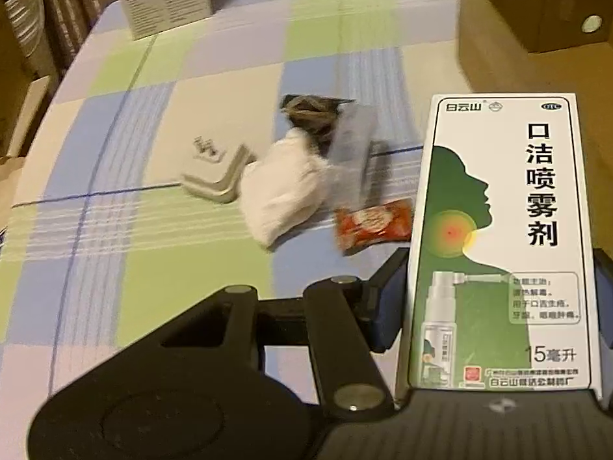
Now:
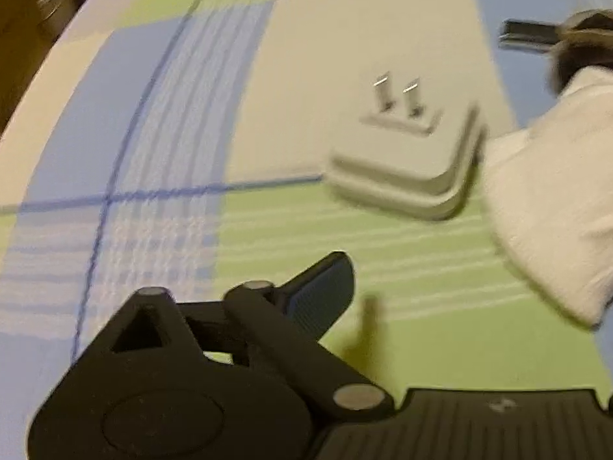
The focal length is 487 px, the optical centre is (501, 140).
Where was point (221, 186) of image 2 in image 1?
[141, 187]
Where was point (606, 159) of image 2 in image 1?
[274, 174]
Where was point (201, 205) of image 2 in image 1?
[131, 196]
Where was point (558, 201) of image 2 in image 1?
[257, 192]
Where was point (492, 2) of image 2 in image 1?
[289, 80]
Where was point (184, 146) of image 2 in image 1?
[125, 168]
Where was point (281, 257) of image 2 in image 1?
[161, 218]
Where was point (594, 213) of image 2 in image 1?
[268, 197]
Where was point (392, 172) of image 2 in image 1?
[202, 180]
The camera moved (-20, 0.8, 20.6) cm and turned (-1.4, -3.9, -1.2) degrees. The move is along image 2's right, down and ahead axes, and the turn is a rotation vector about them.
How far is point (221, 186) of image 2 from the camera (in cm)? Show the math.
Match in image 1: (141, 187)
Lens distortion: too large to triangulate
Depth ≈ 20.1 cm
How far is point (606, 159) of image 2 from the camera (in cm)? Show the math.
Match in image 1: (274, 174)
Lens distortion: too large to triangulate
Depth ≈ 17.4 cm
